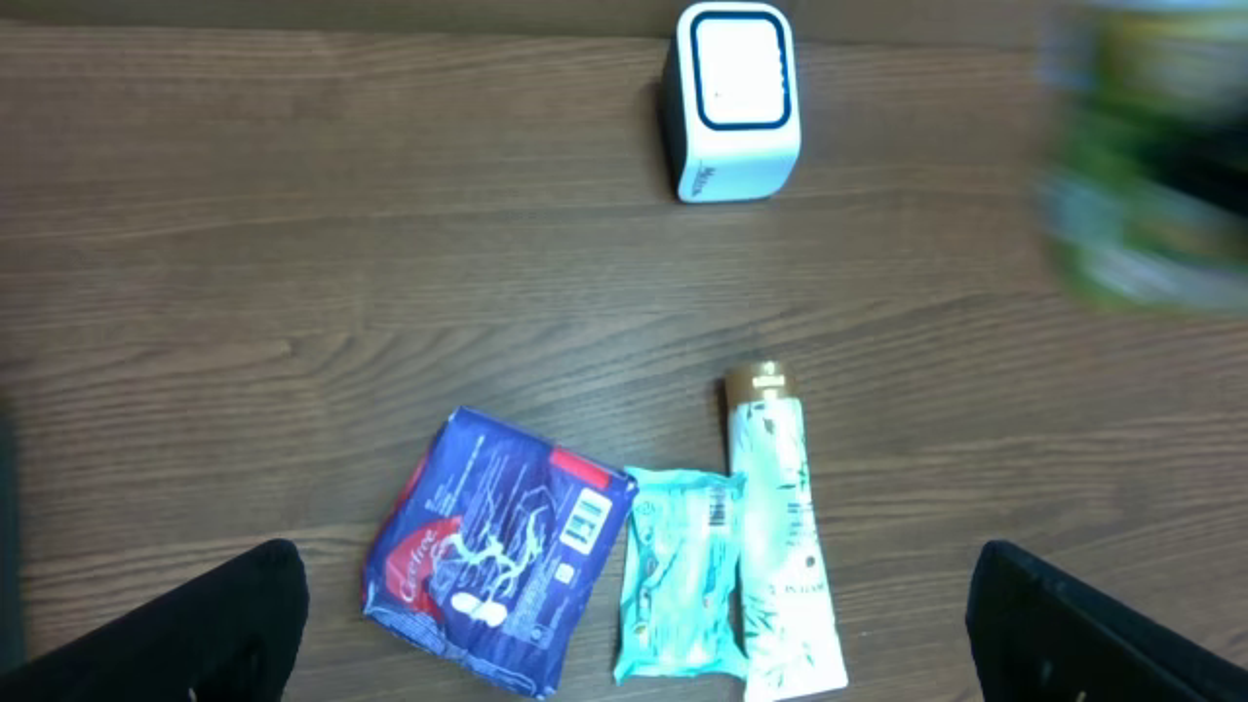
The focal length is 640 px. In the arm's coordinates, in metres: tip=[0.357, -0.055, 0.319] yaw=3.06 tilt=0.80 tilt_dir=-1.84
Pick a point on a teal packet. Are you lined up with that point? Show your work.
Teal packet: pixel (677, 644)
Where the gripper would land if lowered vertically: (530, 570)
Error right in the image ~ 0.092 m
Error up in the image ~ -0.041 m
Image right, in the arm's axes = (cos(yaw), sin(yaw)) = (cos(3.06), sin(3.06)) = (-0.997, 0.082)
Image up, in the arm's axes = (-sin(yaw), cos(yaw)) = (-0.082, -0.997)
Move = error right * image right + error up * image up = 0.092 * (-0.997, 0.082) + (-0.041) * (-0.082, -0.997) = (-0.088, 0.048) m
New position = tip + move = (0.357, -0.055) + (-0.088, 0.048) = (0.269, -0.007) m
Distance to move = sqrt((-0.088)**2 + 0.048**2) = 0.100 m
Lined up (within 0.02 m)? 0.100 >= 0.02, so no
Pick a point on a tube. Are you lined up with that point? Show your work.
Tube: pixel (786, 593)
Where the gripper would land if lowered vertically: (530, 570)
Error right in the image ~ 0.158 m
Error up in the image ~ -0.011 m
Image right, in the arm's axes = (cos(yaw), sin(yaw)) = (cos(3.06), sin(3.06)) = (-0.997, 0.082)
Image up, in the arm's axes = (-sin(yaw), cos(yaw)) = (-0.082, -0.997)
Move = error right * image right + error up * image up = 0.158 * (-0.997, 0.082) + (-0.011) * (-0.082, -0.997) = (-0.157, 0.024) m
New position = tip + move = (0.357, -0.055) + (-0.157, 0.024) = (0.200, -0.031) m
Distance to move = sqrt((-0.157)**2 + 0.024**2) = 0.159 m
Lined up (within 0.02 m)? 0.159 >= 0.02, so no
